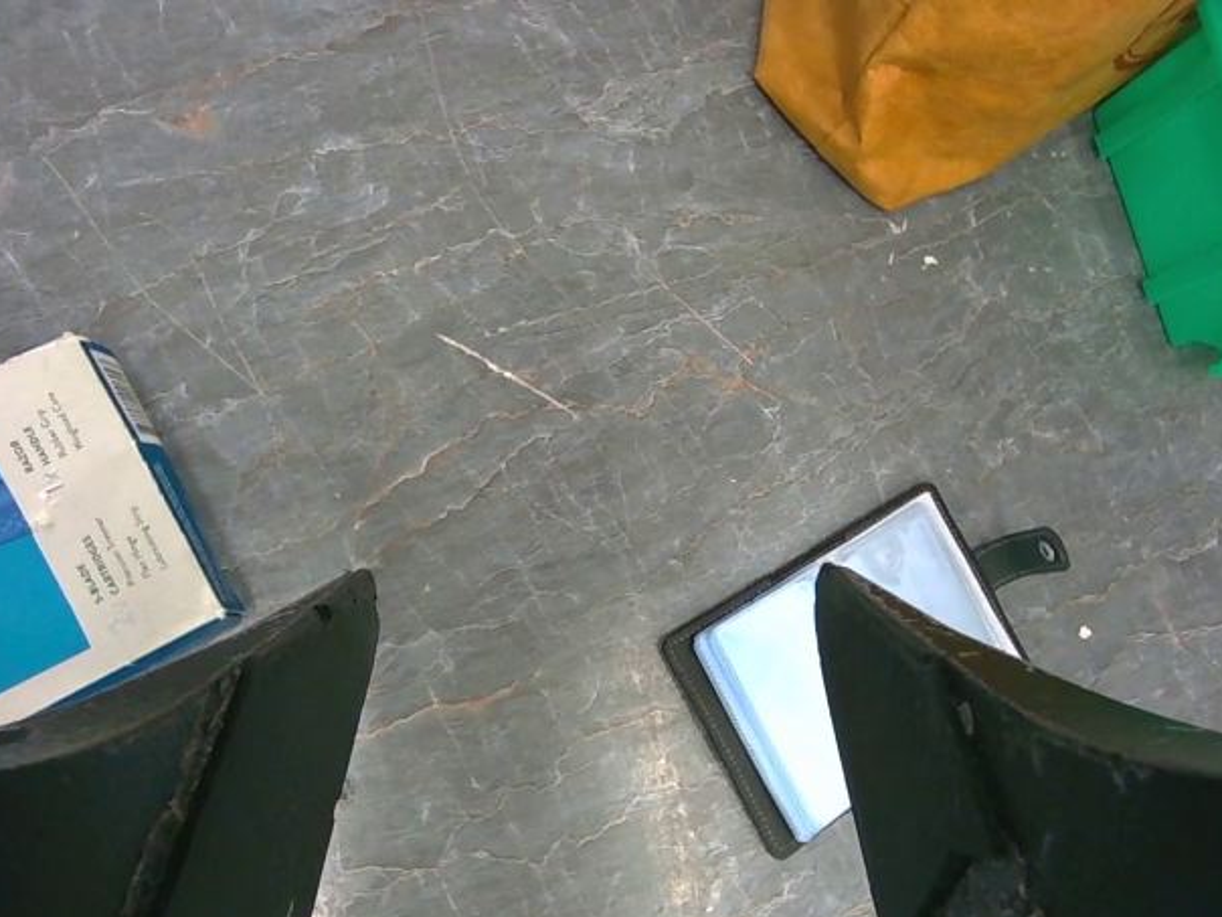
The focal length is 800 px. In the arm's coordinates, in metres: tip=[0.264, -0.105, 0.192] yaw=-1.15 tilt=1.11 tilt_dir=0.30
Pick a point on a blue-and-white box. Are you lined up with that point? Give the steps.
Blue-and-white box: at (49, 547)
Where the gripper would land if lowered straight down: (492, 634)
Gap right in the picture ≈ -0.150 m
Gap up in the picture ≈ 0.024 m
Picture right, in the arm's axes = (cos(yaw), sin(yaw)) = (cos(-1.15), sin(-1.15)) = (0.408, -0.913)
Picture up, in the arm's axes = (-sin(yaw), cos(yaw)) = (0.913, 0.408)
Move = gap right × picture right + gap up × picture up = -0.150 × (0.408, -0.913) + 0.024 × (0.913, 0.408) = (-0.039, 0.147) m
New position = tip + move = (0.264, -0.105) + (-0.039, 0.147) = (0.225, 0.042) m
Length of the move = √((-0.039)² + 0.147²) = 0.152 m
Lined up (within 0.02 m)? 0.152 ≥ 0.02, so no
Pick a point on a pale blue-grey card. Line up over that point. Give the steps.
Pale blue-grey card: at (771, 669)
Where the gripper would land if lowered straight down: (492, 634)
Gap right in the picture ≈ 0.118 m
Gap up in the picture ≈ -0.015 m
Picture right, in the arm's axes = (cos(yaw), sin(yaw)) = (cos(-1.15), sin(-1.15)) = (0.408, -0.913)
Picture up, in the arm's axes = (-sin(yaw), cos(yaw)) = (0.913, 0.408)
Move = gap right × picture right + gap up × picture up = 0.118 × (0.408, -0.913) + (-0.015) × (0.913, 0.408) = (0.034, -0.114) m
New position = tip + move = (0.264, -0.105) + (0.034, -0.114) = (0.298, -0.219) m
Length of the move = √(0.034² + (-0.114)²) = 0.119 m
Lined up already (within 0.02 m)? 0.119 ≥ 0.02, so no
